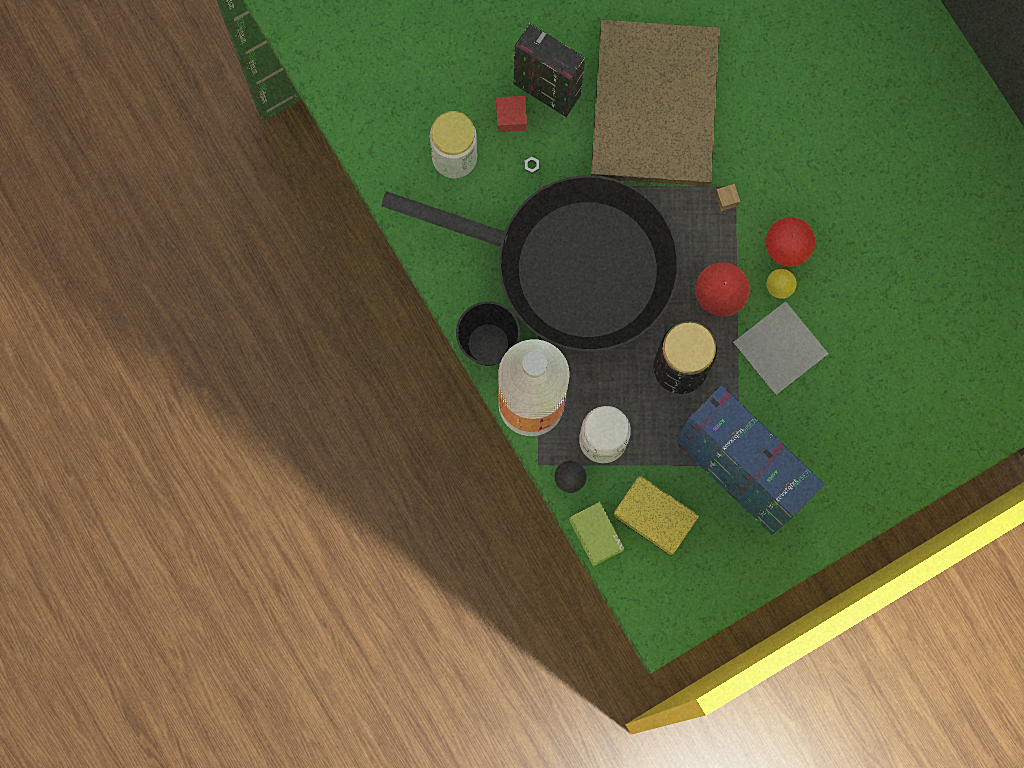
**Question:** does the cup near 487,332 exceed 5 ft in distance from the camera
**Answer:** Yes

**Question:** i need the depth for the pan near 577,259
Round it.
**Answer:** 10 ft

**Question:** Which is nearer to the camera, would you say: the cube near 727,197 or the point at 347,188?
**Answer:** The cube near 727,197

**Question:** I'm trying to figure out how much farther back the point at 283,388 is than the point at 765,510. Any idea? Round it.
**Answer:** 4 ft

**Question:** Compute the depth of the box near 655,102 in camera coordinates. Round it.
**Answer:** 10 ft

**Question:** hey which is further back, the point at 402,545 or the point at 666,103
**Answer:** The point at 402,545

